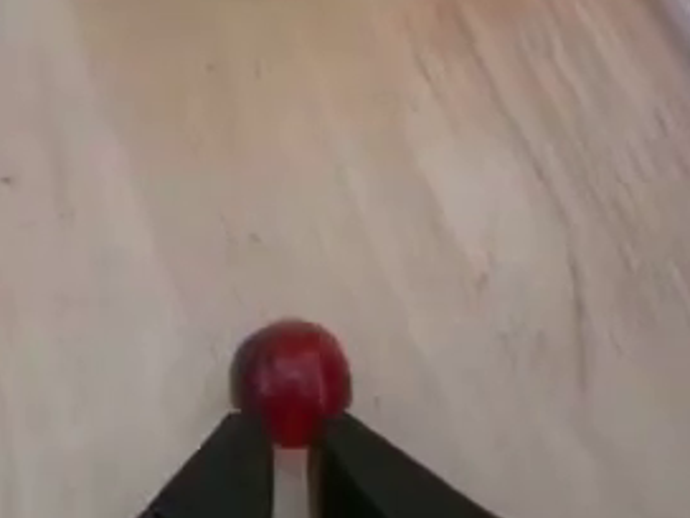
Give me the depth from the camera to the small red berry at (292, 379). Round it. I'd say 0.11 m.
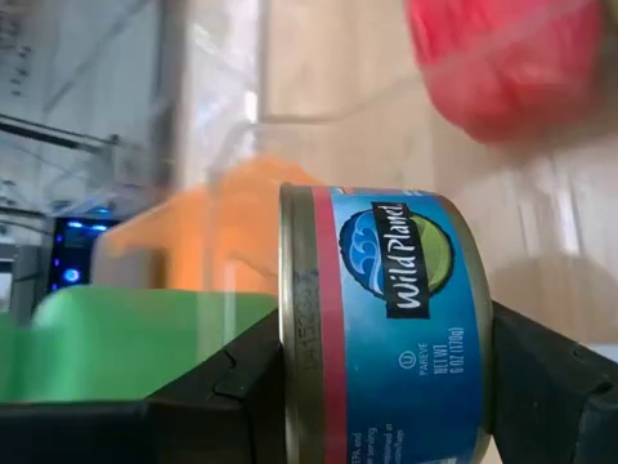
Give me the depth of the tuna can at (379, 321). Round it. I'd say 0.08 m.
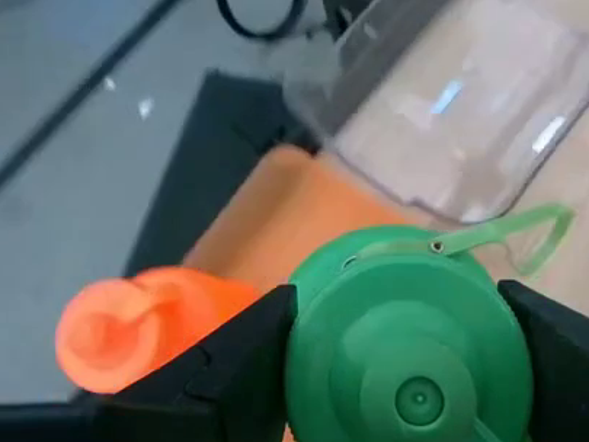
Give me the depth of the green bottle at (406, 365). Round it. I'd say 0.07 m.
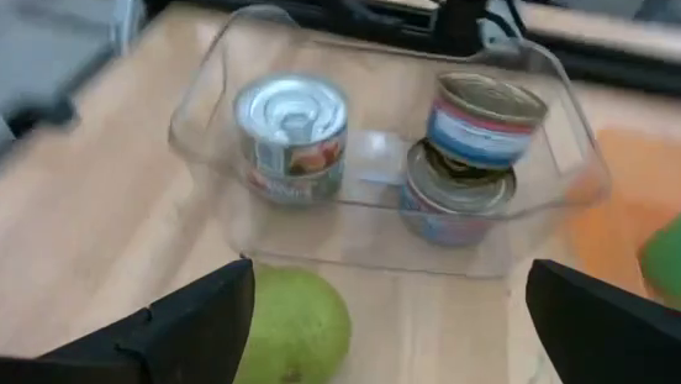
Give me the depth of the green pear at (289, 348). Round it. I'd say 0.19 m.
